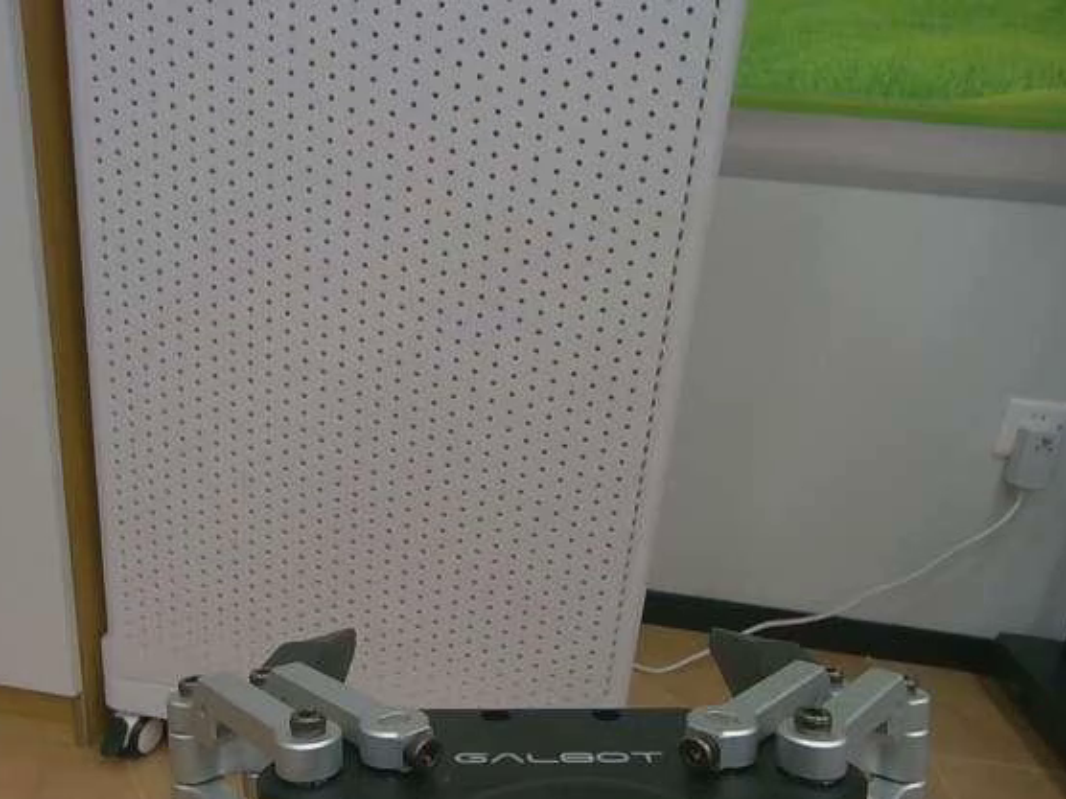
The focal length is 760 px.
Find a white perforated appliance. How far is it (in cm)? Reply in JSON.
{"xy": [397, 230], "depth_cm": 62.9}
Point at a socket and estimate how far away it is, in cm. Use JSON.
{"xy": [1043, 416], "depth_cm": 104.6}
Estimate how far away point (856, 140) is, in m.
0.982
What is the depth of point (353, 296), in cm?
65.1
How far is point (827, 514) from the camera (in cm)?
114.1
